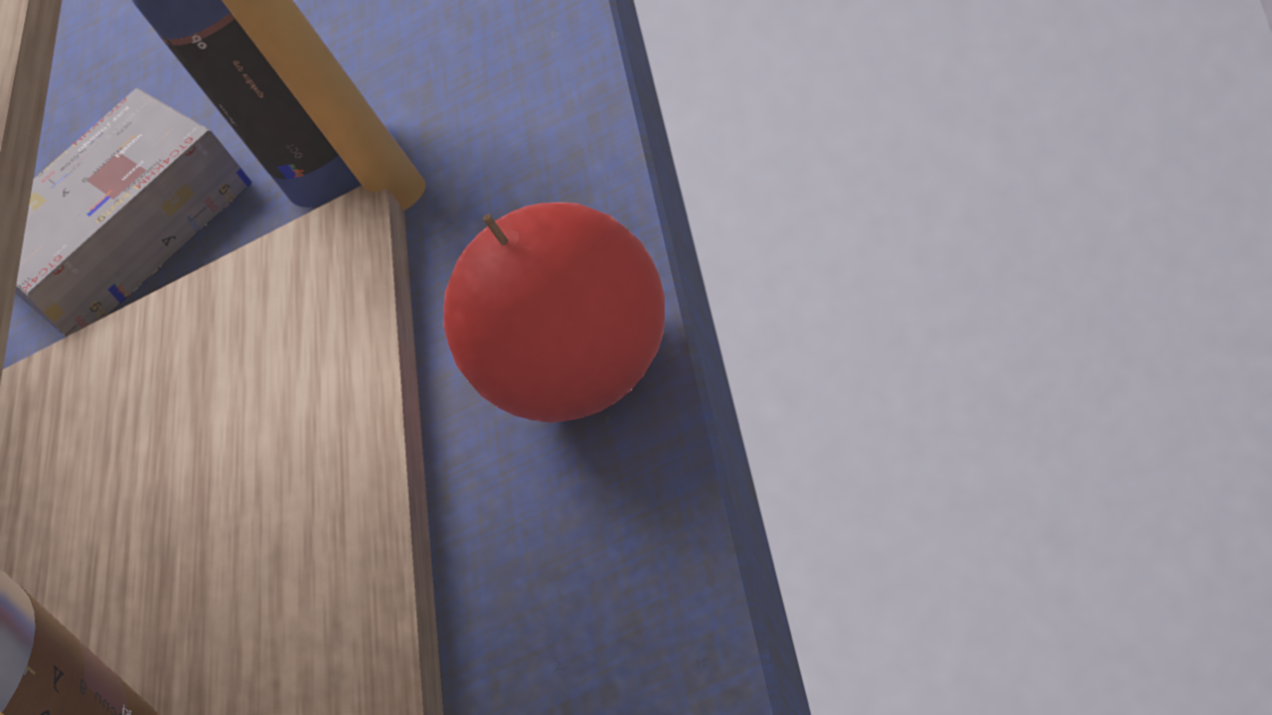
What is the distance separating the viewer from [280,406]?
668mm

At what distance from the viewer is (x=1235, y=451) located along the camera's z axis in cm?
166.9

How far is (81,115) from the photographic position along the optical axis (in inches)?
35.78

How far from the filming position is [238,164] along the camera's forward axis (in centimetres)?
79.1

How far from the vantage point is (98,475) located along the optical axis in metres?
0.691

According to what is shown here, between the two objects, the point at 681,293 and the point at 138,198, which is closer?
the point at 681,293

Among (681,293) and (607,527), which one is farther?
(681,293)

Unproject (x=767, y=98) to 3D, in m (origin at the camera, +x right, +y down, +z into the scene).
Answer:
(0.145, -0.286, 2.297)

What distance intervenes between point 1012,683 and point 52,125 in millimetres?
960

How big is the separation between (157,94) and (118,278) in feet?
0.451

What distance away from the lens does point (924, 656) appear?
1.676m

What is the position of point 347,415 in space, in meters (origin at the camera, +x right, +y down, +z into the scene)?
(-0.090, 0.018, 0.648)

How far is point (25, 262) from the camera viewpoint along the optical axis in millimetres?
777

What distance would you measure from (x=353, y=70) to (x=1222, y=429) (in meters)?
1.063

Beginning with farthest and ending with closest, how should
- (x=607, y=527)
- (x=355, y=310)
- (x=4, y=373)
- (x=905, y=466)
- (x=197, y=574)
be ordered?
(x=905, y=466), (x=4, y=373), (x=355, y=310), (x=197, y=574), (x=607, y=527)

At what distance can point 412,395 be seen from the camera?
652mm

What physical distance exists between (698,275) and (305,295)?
137 millimetres
